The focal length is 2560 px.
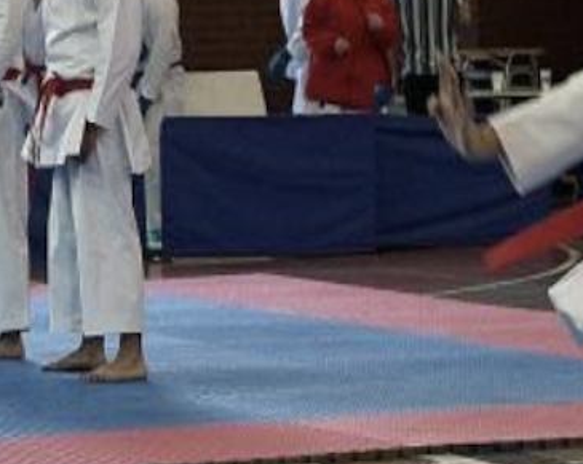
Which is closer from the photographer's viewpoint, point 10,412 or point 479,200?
point 10,412

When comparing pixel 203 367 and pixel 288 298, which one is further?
pixel 288 298

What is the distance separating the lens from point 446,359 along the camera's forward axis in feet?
31.8

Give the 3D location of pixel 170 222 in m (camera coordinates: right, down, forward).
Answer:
(-0.66, -0.05, 14.03)

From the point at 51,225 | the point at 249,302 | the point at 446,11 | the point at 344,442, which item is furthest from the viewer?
the point at 446,11

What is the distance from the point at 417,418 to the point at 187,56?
9185mm

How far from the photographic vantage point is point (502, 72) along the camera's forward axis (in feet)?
56.4

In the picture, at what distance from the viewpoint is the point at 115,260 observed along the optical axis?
360 inches

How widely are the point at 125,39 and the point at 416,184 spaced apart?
235 inches

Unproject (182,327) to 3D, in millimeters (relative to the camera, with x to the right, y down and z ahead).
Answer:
(-459, 405, 10833)

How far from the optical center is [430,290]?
41.1ft

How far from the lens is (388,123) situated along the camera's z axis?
1449cm

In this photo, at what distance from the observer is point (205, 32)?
676 inches

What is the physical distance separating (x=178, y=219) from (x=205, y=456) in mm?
6678

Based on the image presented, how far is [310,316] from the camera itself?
1119cm

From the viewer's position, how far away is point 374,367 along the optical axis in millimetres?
9442

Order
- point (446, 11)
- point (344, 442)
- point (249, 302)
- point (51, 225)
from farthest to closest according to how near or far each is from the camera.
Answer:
point (446, 11) > point (249, 302) > point (51, 225) > point (344, 442)

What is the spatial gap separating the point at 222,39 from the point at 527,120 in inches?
530

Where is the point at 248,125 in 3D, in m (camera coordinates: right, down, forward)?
(-0.24, -0.59, 14.09)

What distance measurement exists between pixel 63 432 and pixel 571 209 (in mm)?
4081

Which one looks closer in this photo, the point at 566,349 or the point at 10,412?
the point at 10,412

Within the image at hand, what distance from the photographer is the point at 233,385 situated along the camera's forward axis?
8.99 metres

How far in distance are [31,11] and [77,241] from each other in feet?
3.51
